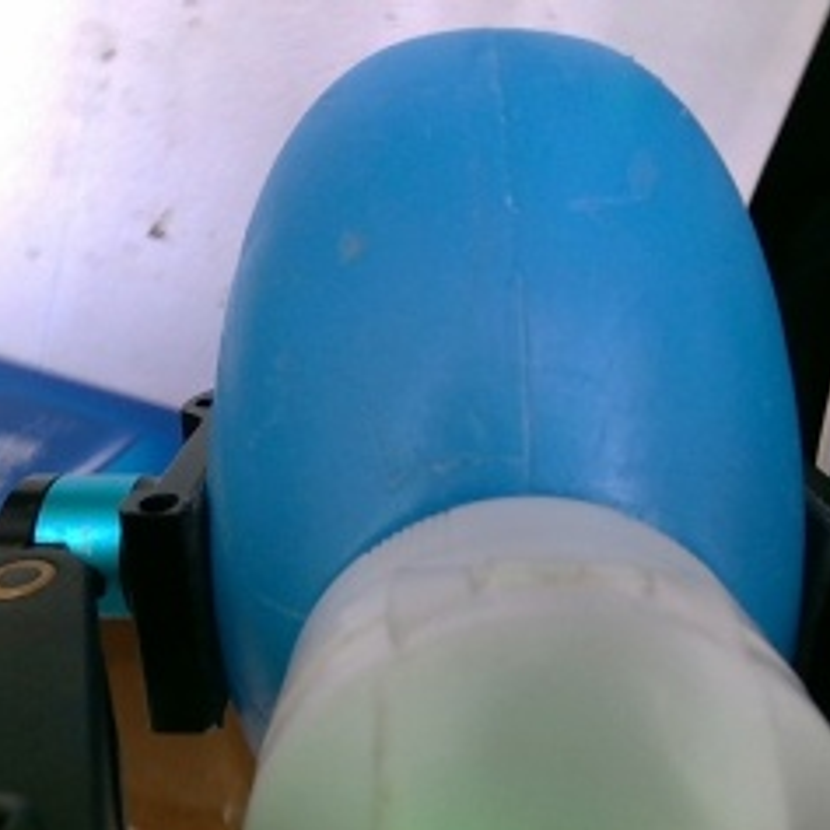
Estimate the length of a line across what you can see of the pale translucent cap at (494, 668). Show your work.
True size: about 3.8 cm
Opposite edges: (292, 668), (786, 668)
Size in pixels = 786 - 292 = 494 px
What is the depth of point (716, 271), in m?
0.09
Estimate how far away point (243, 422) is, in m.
0.08
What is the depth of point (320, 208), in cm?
8.7
